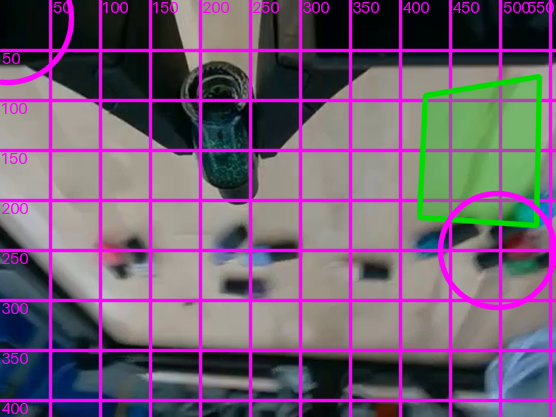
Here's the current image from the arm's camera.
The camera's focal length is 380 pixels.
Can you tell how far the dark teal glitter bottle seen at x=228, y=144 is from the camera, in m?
0.091 m
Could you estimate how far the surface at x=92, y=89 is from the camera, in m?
0.065 m
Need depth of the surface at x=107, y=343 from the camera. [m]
0.626 m
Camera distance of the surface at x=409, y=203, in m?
0.329 m
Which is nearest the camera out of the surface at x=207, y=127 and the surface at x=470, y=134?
the surface at x=207, y=127
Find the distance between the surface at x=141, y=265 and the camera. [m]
0.450 m
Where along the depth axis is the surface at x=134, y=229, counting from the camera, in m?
0.400 m
